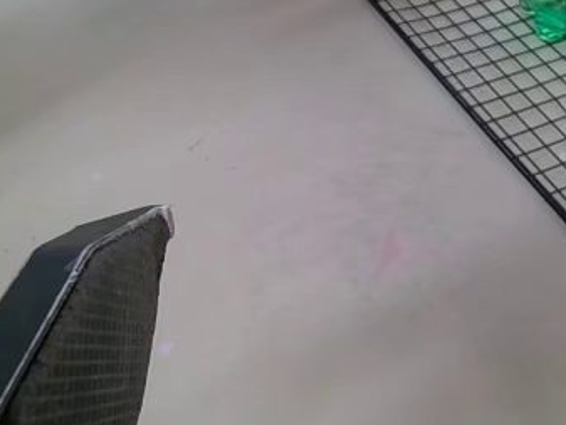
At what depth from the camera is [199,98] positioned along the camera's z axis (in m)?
0.352

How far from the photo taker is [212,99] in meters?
0.351

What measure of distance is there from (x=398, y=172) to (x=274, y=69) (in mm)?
98

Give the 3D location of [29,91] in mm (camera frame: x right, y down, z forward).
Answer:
(-135, -65, 367)

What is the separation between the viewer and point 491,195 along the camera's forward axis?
11.52 inches

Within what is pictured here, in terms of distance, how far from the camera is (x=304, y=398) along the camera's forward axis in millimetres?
245

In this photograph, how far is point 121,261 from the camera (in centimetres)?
8.5

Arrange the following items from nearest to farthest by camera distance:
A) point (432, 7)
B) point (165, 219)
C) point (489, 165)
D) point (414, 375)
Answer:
point (165, 219) → point (414, 375) → point (489, 165) → point (432, 7)

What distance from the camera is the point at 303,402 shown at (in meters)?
0.244

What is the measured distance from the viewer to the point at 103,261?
80 mm

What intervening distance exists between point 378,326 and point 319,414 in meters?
0.042

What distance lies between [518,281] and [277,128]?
0.139m

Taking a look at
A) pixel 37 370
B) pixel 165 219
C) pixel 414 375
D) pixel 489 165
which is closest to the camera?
pixel 37 370

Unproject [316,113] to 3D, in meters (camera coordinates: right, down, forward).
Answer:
(0.018, -0.051, 0.337)

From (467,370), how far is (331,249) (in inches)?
3.01

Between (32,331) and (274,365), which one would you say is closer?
(32,331)

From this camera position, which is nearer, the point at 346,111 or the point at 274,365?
the point at 274,365

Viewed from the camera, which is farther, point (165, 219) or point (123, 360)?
point (165, 219)

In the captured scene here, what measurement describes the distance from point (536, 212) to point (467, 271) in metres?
0.044

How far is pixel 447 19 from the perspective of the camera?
370 millimetres

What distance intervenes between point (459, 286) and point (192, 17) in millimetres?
230

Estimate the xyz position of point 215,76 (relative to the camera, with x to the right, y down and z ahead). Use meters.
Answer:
(-0.036, -0.074, 0.362)

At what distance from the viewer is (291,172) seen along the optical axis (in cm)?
31.6
